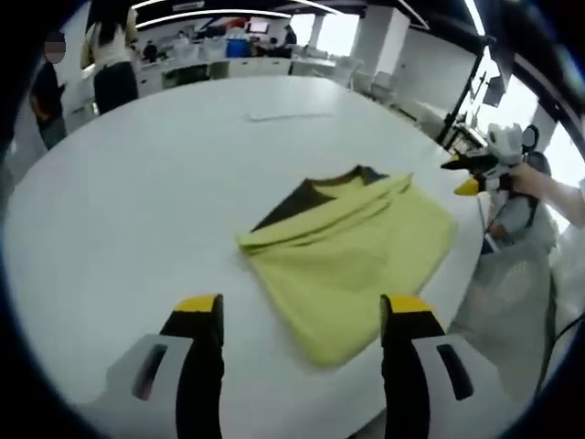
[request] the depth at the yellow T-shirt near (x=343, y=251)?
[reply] It's roughly 0.227 m from the lens.
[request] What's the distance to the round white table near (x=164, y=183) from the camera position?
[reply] Looks like 0.259 m.
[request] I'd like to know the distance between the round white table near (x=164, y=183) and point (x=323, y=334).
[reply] Looks like 0.310 m.
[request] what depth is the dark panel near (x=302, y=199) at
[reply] Its depth is about 0.276 m.
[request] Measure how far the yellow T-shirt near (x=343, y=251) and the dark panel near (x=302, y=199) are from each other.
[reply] My estimate is 0.096 m.
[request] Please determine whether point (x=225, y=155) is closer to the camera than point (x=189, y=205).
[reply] No.
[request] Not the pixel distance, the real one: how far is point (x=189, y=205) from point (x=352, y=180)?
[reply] It comes to 0.267 m.
